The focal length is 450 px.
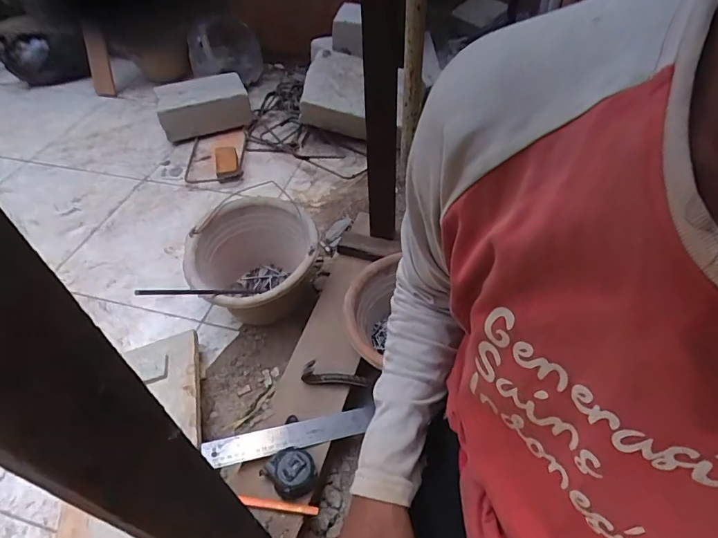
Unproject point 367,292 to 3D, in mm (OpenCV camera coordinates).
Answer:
(15, 41, 795)

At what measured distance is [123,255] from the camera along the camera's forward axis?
3.476 ft

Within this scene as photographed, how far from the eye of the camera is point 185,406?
2.431ft

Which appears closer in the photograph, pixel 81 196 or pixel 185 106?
pixel 81 196

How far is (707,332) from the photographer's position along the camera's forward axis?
18.9 centimetres

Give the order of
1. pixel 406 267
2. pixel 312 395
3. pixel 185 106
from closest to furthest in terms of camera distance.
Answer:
pixel 406 267, pixel 312 395, pixel 185 106

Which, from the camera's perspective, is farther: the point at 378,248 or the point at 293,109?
the point at 293,109

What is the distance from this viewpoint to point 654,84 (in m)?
0.192

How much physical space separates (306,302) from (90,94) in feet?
4.113

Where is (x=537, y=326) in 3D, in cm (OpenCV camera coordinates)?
(10.1, 3.3, 25.6)

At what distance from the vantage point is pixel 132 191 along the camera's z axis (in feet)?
4.089

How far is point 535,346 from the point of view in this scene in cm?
26.3

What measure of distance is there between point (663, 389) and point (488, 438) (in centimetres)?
15.6

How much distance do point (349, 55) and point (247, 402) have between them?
3.406ft

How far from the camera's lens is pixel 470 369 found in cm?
32.9

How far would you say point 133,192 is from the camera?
1.247 meters

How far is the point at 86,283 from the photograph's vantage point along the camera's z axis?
1002 mm

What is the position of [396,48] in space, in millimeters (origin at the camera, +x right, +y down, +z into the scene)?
(76, -448, 922)

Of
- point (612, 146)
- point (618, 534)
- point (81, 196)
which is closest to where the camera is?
point (612, 146)

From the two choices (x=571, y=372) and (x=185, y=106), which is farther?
(x=185, y=106)

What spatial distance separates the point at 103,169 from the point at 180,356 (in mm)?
762

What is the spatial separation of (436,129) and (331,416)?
0.551 m

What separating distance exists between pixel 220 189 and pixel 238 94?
1.101ft
